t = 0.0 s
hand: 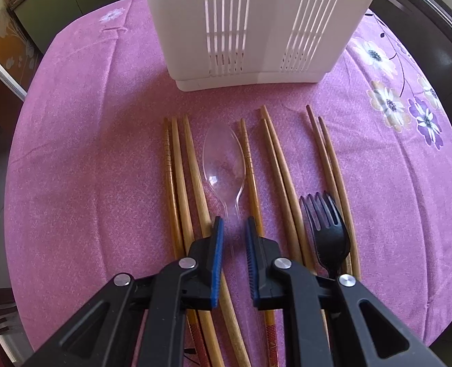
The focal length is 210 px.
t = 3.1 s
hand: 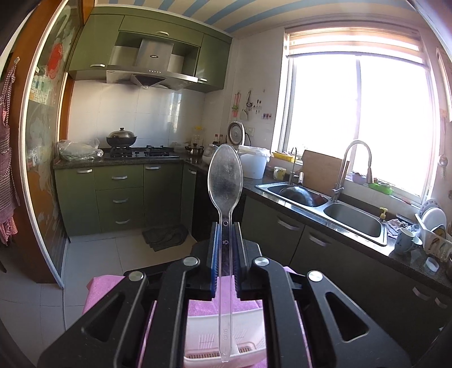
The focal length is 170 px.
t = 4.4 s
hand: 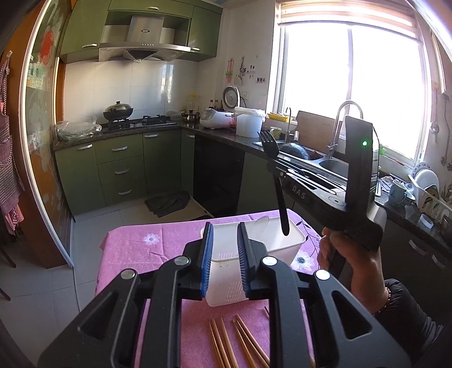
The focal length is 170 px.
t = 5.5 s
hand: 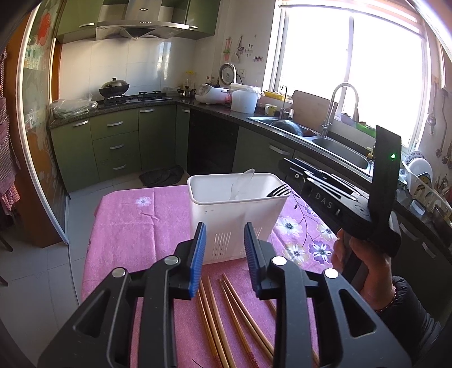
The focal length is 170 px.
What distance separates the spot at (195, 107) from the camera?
52.2 inches
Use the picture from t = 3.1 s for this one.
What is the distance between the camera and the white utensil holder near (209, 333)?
6.5 inches
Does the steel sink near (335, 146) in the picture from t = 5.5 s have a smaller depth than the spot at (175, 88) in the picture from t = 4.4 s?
yes
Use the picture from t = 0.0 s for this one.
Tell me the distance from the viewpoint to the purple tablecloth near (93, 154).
5.7 inches
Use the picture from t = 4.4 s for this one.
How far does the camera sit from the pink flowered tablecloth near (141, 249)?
14.2 inches
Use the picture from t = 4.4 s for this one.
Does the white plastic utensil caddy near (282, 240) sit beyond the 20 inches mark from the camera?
no
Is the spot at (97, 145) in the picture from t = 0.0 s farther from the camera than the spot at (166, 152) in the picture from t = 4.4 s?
no
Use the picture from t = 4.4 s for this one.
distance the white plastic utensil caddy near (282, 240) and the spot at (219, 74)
81.0 inches
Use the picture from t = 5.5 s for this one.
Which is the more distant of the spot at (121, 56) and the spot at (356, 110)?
the spot at (121, 56)
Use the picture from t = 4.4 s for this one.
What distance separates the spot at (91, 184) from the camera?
49.7 inches
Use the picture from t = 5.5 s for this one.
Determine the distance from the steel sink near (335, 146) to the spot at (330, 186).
42.5 inches
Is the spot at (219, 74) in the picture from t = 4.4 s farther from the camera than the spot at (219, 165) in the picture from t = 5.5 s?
yes
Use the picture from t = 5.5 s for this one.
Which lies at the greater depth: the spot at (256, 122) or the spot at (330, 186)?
the spot at (256, 122)
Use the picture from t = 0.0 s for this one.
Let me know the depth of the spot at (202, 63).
5.0 inches
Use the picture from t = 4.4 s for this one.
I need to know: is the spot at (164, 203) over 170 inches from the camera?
no
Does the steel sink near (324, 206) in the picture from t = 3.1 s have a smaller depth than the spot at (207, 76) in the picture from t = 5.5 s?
yes
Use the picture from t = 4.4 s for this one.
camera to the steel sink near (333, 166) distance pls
38.8 inches
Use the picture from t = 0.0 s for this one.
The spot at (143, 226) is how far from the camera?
5.2 inches
